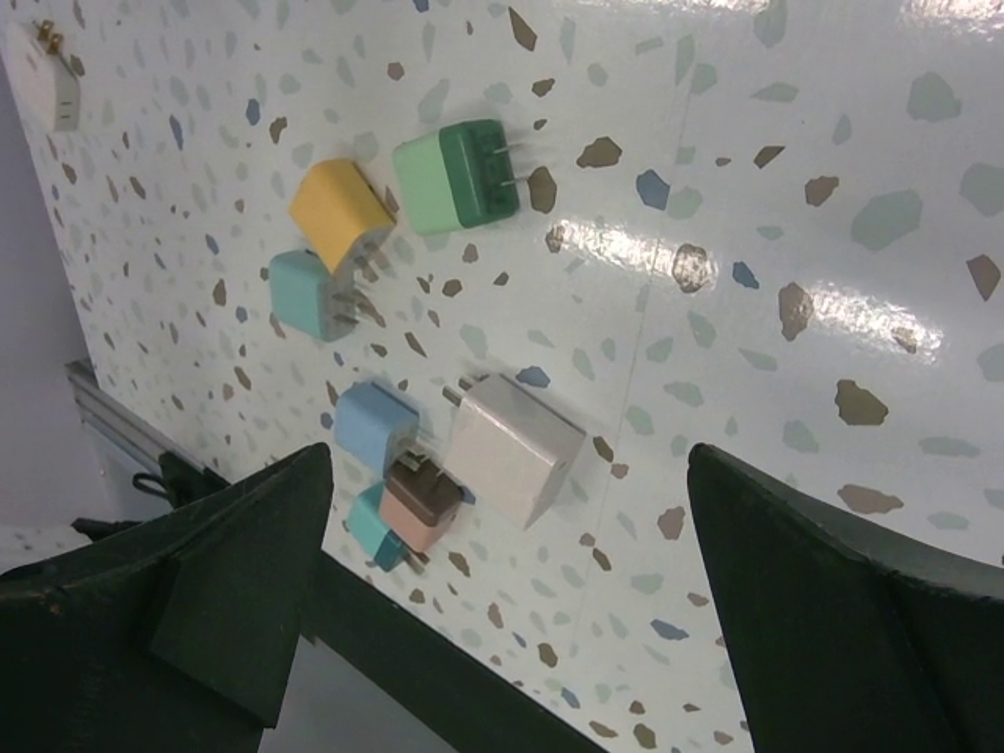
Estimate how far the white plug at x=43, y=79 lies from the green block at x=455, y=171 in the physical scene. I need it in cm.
40.3
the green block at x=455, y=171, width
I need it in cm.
4.9
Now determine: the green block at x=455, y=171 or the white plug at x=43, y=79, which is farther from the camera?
white plug
